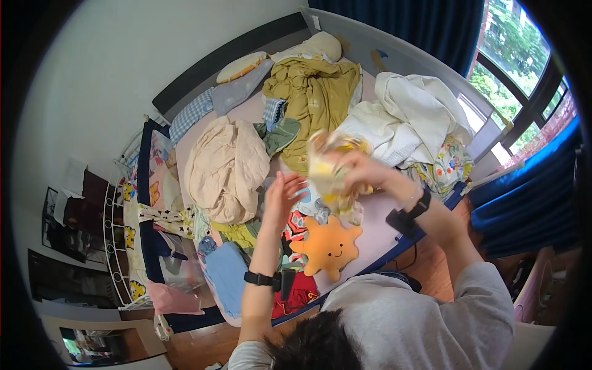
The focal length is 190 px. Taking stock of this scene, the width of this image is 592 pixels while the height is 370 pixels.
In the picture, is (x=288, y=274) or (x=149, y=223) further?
(x=149, y=223)

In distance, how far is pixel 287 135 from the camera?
103.1 cm

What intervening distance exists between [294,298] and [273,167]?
0.771 meters

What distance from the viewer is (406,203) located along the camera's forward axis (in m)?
0.327

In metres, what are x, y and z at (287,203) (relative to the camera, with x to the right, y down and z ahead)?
(-0.030, 0.025, 0.457)

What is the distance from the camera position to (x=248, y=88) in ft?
4.418

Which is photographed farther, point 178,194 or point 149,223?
point 178,194

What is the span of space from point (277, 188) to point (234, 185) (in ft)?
1.890

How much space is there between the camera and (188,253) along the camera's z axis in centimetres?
100.7

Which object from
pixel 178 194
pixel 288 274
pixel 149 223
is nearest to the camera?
pixel 288 274

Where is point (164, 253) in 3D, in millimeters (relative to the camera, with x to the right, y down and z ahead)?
(-738, 329, 803)

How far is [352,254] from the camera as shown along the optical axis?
2.715 feet

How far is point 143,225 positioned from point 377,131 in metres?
1.351

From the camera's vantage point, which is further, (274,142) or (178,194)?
(178,194)

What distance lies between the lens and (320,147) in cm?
37.0

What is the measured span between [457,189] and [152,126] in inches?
90.10

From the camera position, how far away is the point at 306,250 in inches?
33.80

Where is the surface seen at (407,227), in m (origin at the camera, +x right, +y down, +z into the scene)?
(0.223, 0.071, 0.343)

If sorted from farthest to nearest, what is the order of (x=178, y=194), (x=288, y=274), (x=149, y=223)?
1. (x=178, y=194)
2. (x=149, y=223)
3. (x=288, y=274)

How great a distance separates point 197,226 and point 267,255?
0.910 m

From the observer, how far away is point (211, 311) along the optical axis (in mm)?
851

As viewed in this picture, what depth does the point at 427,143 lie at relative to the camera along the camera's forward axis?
77.9cm

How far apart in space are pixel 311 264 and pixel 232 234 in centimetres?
49.9
